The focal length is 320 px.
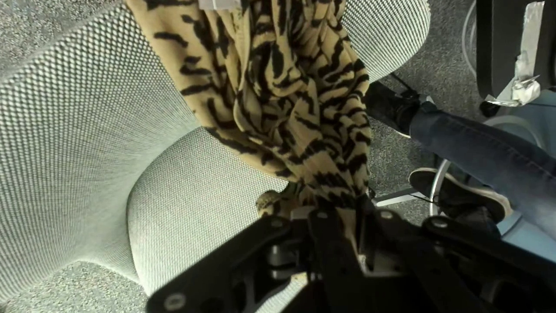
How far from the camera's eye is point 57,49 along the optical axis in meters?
0.140

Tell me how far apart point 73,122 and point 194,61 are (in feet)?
0.270

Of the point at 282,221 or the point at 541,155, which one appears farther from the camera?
the point at 541,155

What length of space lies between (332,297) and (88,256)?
0.468 meters

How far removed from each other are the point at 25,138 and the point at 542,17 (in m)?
0.379

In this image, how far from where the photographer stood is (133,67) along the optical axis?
0.542 feet

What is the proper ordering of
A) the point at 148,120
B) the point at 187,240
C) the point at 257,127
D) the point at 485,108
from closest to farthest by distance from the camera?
the point at 257,127
the point at 148,120
the point at 187,240
the point at 485,108

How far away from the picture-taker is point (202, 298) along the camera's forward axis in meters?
0.084

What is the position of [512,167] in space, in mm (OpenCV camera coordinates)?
(416, 14, 570)

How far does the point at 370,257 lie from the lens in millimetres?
130

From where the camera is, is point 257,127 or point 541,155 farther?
point 541,155

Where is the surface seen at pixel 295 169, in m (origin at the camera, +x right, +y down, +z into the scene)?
(0.007, 0.005, 0.149)

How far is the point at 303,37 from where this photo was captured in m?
0.154

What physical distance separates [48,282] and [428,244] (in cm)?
123.3

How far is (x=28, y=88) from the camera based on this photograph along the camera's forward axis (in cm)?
14.3

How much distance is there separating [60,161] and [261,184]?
355 millimetres

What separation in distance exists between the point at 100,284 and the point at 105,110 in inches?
42.18

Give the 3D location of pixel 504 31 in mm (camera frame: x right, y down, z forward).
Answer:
(184, -104, 261)

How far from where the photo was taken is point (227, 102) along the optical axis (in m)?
0.149

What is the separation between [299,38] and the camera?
153 mm

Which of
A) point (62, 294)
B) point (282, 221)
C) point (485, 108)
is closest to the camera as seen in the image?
point (282, 221)

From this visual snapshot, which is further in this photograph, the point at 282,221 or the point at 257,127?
the point at 257,127

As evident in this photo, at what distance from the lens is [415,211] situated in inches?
50.69
